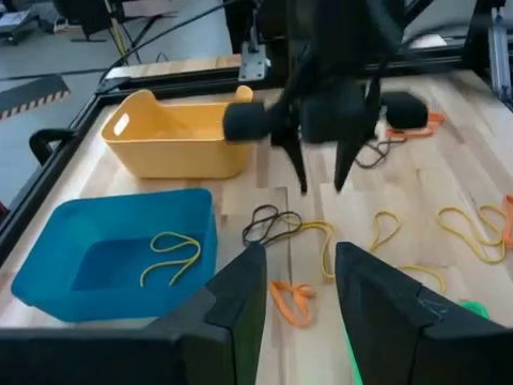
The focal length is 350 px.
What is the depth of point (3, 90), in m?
2.848
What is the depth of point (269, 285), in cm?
36.9
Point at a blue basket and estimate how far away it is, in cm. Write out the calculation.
Location: (53, 267)
Edges: (108, 197), (119, 318)
Span in pixels = sqrt((119 - 108)^2 + (318 - 197)^2) = 121 px
True span: about 13.7 cm
Distance = focal length * true span / span in pixels = 350 * 13.7 / 121 = 39.6 cm
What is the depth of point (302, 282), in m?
0.369
